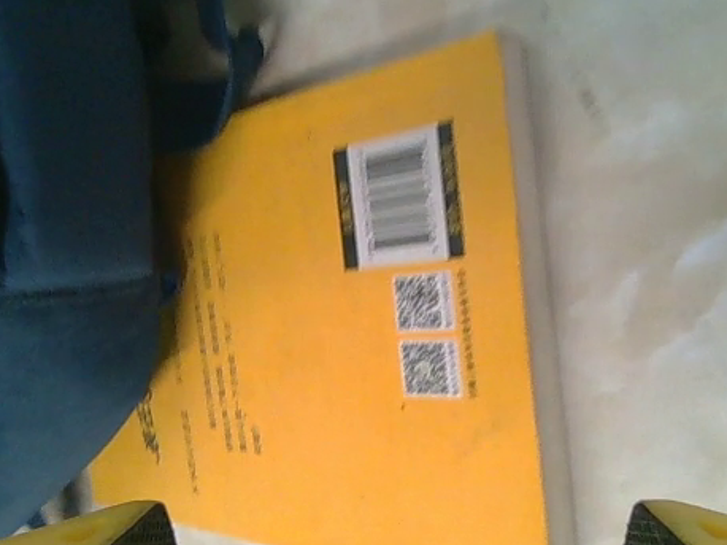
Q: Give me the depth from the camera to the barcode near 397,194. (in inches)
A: approx. 6.5 inches
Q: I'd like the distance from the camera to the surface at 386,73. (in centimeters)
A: approx. 16.4 centimeters
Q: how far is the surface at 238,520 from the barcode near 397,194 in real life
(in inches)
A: approx. 5.0 inches
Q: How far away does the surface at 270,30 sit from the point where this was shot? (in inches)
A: approx. 8.2 inches
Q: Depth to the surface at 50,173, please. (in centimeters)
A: approx. 16.4 centimeters
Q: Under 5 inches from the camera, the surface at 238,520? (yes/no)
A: no
